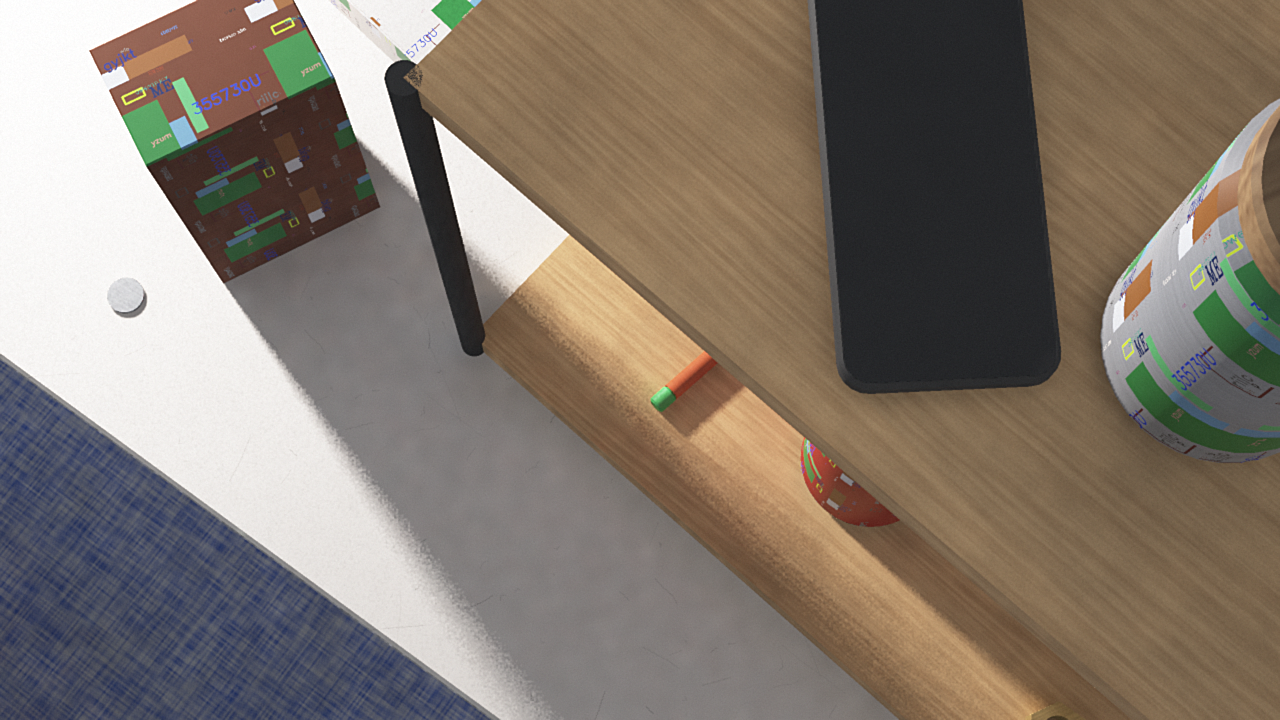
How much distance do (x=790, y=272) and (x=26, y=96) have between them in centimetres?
53.4

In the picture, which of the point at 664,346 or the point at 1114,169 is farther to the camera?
the point at 664,346

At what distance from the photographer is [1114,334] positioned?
604mm

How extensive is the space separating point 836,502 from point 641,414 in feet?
0.357

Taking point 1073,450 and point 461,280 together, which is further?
point 461,280

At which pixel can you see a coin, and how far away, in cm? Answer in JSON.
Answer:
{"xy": [125, 295], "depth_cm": 97.4}

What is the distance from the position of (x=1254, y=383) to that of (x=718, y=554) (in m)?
0.431

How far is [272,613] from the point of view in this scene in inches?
70.66

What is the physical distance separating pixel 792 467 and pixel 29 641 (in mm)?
1078

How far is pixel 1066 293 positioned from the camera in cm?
63.2

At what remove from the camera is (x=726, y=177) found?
0.641 m

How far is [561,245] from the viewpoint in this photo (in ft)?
3.181

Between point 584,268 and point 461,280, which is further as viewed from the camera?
point 584,268

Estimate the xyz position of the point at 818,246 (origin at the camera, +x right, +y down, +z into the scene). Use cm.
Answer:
(5.9, -3.7, 63.5)

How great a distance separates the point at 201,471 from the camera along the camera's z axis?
3.128 ft

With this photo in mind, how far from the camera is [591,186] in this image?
0.640 m

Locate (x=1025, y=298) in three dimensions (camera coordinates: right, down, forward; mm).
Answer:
(124, -20, 623)

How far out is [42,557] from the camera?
180.6 cm
